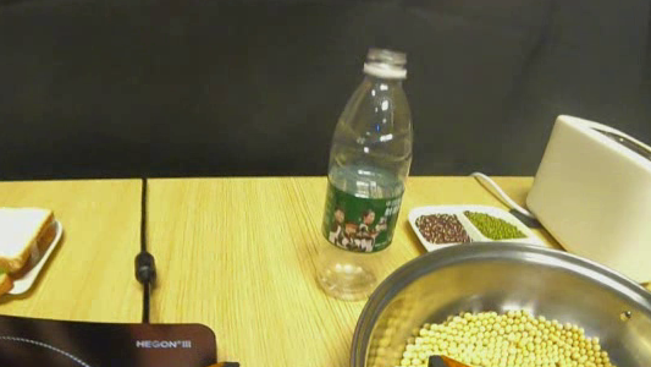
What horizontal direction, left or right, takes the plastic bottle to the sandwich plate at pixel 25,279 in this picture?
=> left
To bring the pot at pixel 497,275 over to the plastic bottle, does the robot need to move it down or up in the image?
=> up
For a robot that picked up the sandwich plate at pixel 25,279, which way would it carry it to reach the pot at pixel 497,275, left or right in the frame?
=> right
